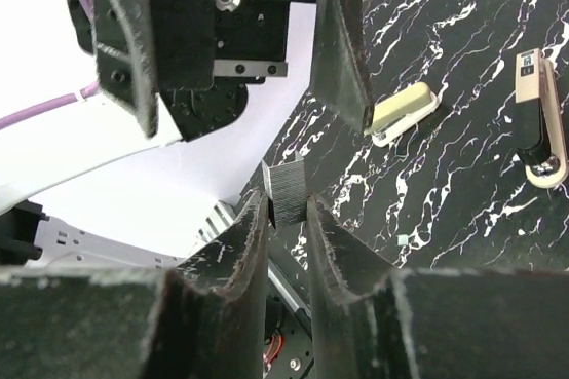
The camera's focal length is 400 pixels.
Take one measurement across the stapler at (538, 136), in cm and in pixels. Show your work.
True size ~ 15.1 cm
Endpoints: (527, 51), (546, 188)
Size in pixels = sqrt((546 - 527)**2 + (188 - 51)**2) = 138 px
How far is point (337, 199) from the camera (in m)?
0.598
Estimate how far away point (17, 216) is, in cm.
37.1
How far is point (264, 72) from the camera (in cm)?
24.4
